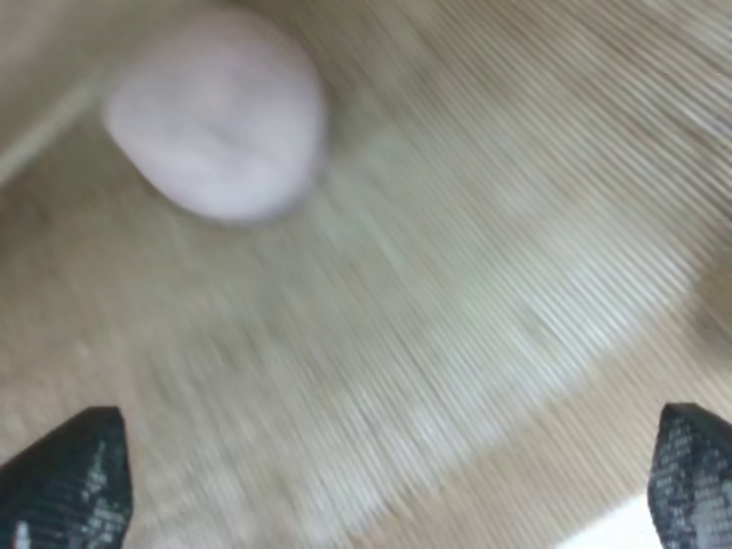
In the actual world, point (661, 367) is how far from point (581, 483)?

5.2 centimeters.

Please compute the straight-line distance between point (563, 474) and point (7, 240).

24.0 centimeters.

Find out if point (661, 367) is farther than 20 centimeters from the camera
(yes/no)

Yes.

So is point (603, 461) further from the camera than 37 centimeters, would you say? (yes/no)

No.

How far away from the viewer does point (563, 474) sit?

26.1 centimeters.

